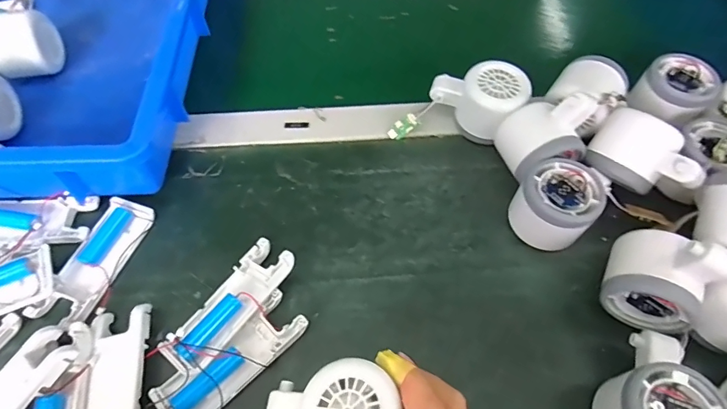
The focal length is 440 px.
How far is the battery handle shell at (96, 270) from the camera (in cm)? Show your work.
Opposite edges: (150, 207), (59, 323)
True size ~ 11.4 cm
Size in the image = sqrt((150 - 59)**2 + (323 - 207)**2) = 147 px
Depth = focal length * true size / size in the image = 440 * 11.4 / 147 = 34.1 cm
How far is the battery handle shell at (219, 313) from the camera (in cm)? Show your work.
Opposite edges: (288, 250), (175, 368)
True size ~ 11.8 cm
Size in the image = sqrt((288 - 175)**2 + (368 - 250)**2) = 163 px
Depth = focal length * true size / size in the image = 440 * 11.8 / 163 = 31.9 cm
